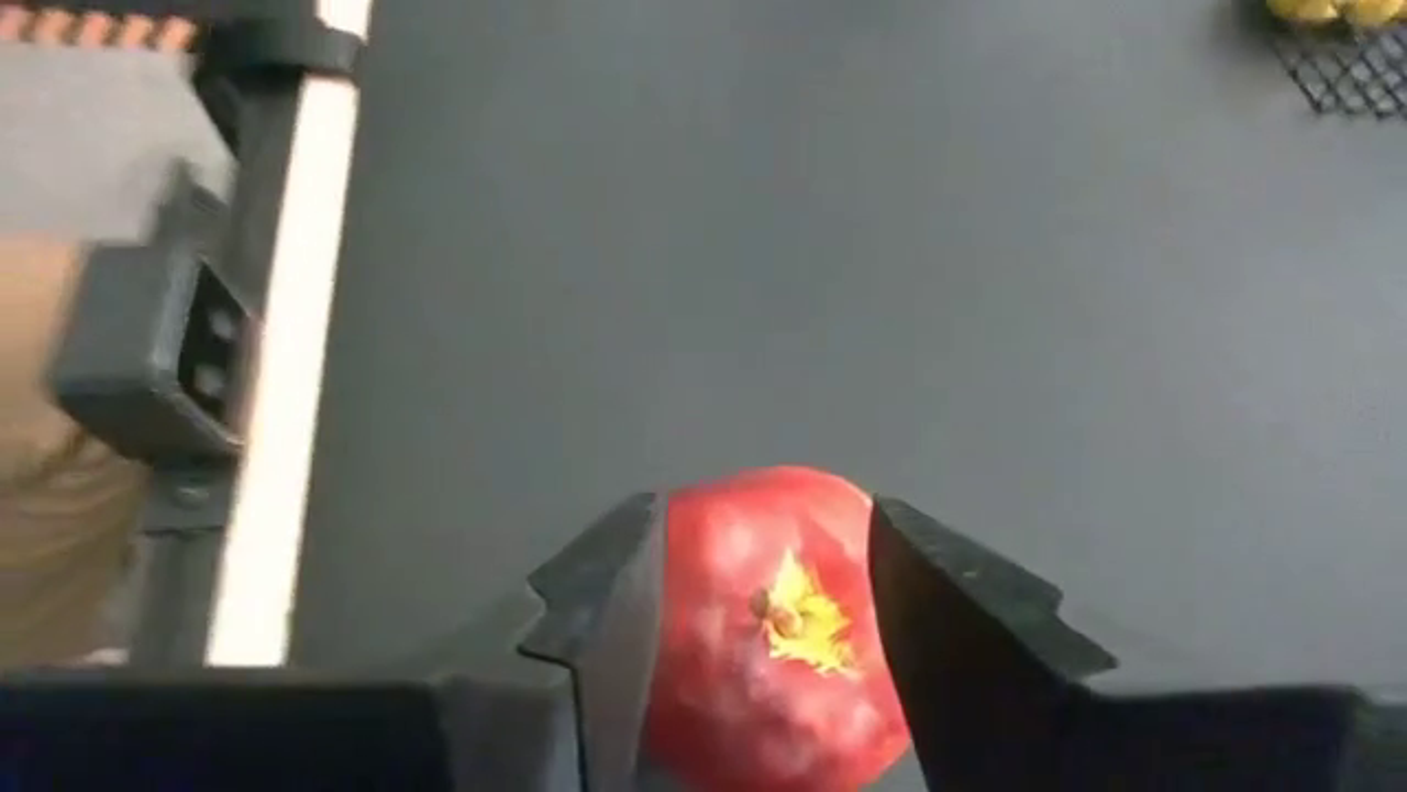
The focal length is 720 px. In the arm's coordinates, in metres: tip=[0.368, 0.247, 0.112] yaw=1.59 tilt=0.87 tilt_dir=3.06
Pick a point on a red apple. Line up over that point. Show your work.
Red apple: pixel (774, 718)
Where the gripper would land: (738, 583)
Gap right in the picture ~ 0.007 m
Gap up in the picture ~ -0.024 m
Picture right, in the arm's axes = (cos(yaw), sin(yaw)) = (cos(1.59), sin(1.59)) = (-0.019, 1.000)
Picture up, in the arm's axes = (-sin(yaw), cos(yaw)) = (-1.000, -0.019)
Move = gap right * picture right + gap up * picture up = 0.007 * (-0.019, 1.000) + (-0.024) * (-1.000, -0.019) = (0.024, 0.007) m
Target = tip + move = (0.368, 0.247) + (0.024, 0.007) = (0.392, 0.254) m
Length of the move = sqrt(0.024**2 + 0.007**2) = 0.025 m
Lined up to begin with (within 0.02 m)? 0.025 >= 0.02, so no
